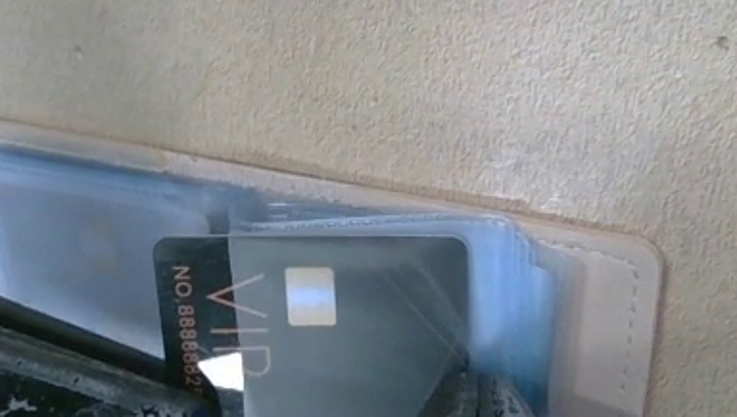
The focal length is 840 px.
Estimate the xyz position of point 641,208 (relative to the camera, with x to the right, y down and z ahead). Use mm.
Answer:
(43, 0, 128)

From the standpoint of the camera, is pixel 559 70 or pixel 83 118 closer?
pixel 559 70

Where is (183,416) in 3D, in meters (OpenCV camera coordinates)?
(-0.031, 0.036, 0.147)

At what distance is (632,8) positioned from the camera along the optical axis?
0.120 metres

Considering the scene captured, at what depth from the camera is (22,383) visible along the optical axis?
13.1 cm

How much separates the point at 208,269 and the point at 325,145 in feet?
0.100

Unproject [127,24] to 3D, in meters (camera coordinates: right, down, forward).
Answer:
(-0.046, -0.036, 0.173)

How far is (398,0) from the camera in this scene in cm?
14.0

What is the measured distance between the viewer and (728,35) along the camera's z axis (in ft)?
0.374

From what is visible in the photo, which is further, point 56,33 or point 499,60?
point 56,33

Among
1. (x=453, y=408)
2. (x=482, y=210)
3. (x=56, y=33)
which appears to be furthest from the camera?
(x=56, y=33)

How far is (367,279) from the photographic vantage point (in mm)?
147

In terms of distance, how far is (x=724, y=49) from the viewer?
4.52 inches

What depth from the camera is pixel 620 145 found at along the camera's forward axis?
4.99 inches

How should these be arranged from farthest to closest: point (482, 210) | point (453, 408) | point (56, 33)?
point (56, 33) → point (482, 210) → point (453, 408)

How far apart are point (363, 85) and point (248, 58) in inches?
0.97

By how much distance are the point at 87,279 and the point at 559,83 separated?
0.374 ft

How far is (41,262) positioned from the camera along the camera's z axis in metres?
0.197

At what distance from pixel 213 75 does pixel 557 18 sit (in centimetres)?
6.9

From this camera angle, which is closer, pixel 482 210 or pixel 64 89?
pixel 482 210

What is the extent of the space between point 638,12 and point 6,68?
0.139m

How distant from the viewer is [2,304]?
141 millimetres

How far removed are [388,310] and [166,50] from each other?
6.8cm
